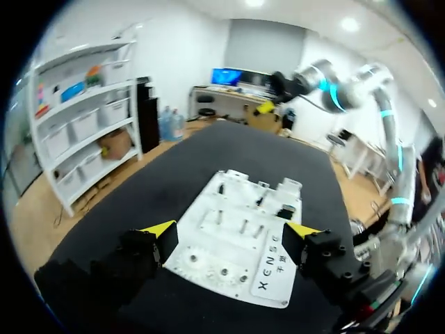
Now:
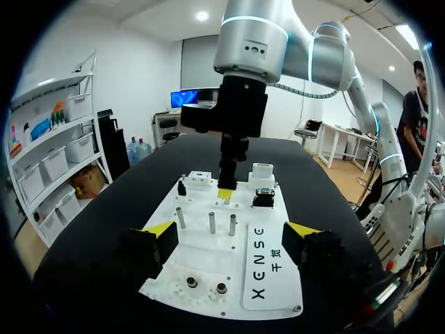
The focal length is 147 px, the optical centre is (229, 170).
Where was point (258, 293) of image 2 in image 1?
[263, 285]
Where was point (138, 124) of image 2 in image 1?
[174, 94]
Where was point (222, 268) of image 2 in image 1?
[243, 263]
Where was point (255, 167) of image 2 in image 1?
[286, 182]
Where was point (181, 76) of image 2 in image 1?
[225, 55]
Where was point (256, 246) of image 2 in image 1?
[271, 250]
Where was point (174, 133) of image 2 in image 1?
[210, 110]
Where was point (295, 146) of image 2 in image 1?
[322, 159]
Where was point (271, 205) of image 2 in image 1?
[290, 218]
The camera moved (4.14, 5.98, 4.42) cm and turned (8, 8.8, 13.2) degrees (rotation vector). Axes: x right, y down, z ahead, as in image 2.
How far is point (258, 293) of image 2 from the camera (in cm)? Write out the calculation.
Match in image 1: (263, 285)
Lens distortion: too large to triangulate
Depth ~ 12.3 cm
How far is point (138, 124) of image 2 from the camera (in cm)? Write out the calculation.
Match in image 1: (174, 94)
Lens distortion: too large to triangulate
Depth ~ 202.6 cm
